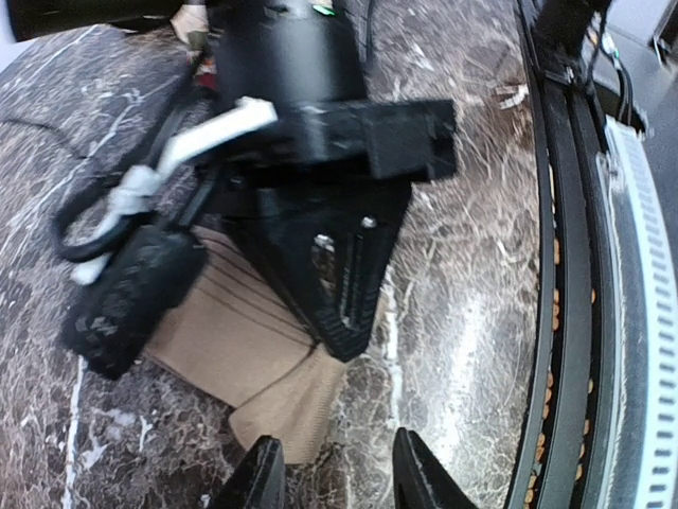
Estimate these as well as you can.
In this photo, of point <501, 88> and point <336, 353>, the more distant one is point <501, 88>.
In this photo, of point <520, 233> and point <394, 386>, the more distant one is point <520, 233>.
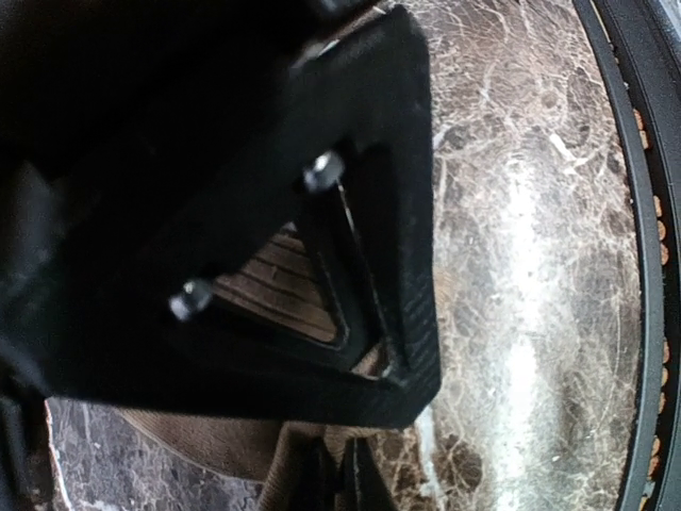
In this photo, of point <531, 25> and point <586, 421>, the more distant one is point <531, 25>.
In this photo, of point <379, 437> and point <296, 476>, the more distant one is point <379, 437>.
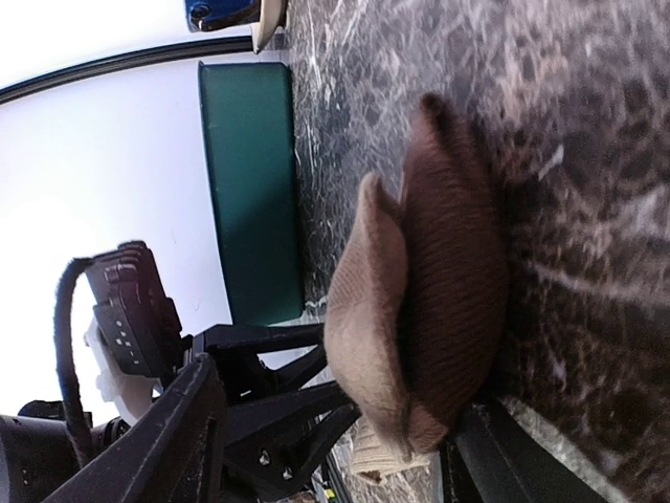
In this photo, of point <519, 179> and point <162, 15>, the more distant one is point <162, 15>.
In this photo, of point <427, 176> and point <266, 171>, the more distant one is point <266, 171>.
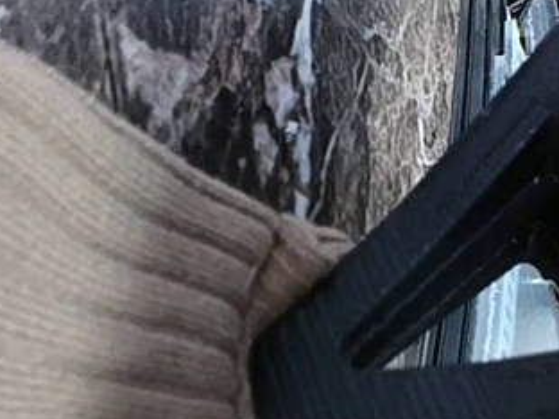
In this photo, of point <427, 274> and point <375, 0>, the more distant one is point <375, 0>.
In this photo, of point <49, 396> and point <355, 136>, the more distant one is point <355, 136>.
